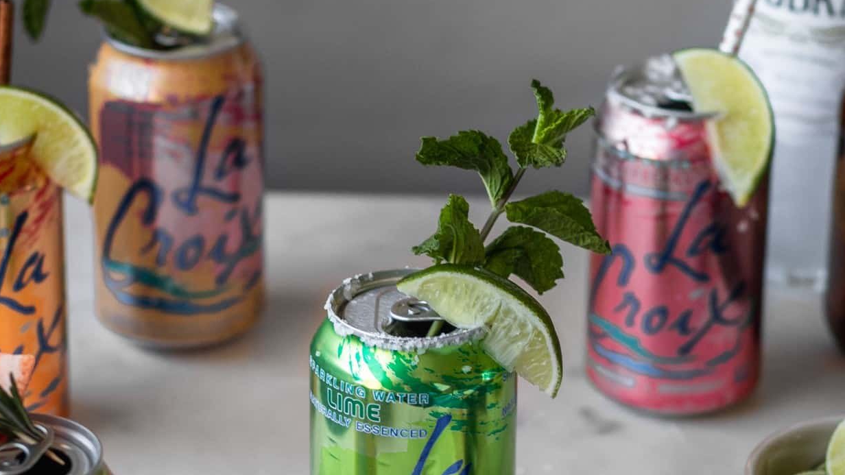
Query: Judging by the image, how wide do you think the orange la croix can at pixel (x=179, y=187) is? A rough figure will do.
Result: 6cm
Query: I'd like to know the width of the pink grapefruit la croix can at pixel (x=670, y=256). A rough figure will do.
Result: 6cm
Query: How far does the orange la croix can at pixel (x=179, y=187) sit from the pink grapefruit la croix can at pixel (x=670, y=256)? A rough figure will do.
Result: 19cm
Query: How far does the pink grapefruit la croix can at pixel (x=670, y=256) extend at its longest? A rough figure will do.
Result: 13cm
